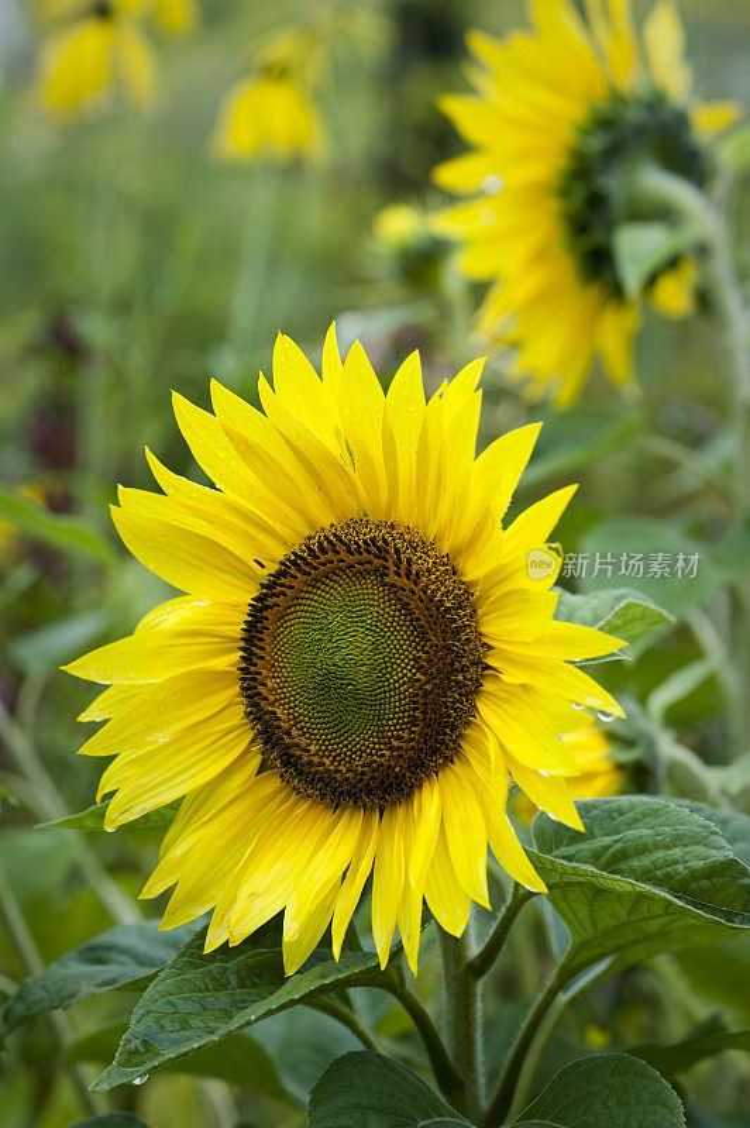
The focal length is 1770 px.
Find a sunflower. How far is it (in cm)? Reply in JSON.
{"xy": [343, 660], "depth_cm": 47.5}
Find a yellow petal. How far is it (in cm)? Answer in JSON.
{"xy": [168, 711], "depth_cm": 47.8}
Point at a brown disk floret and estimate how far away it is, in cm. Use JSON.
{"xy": [361, 664], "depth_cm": 47.4}
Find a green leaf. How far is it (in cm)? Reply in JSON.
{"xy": [226, 998], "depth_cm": 42.8}
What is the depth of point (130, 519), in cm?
48.0
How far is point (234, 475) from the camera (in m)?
0.480
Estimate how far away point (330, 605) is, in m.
0.489
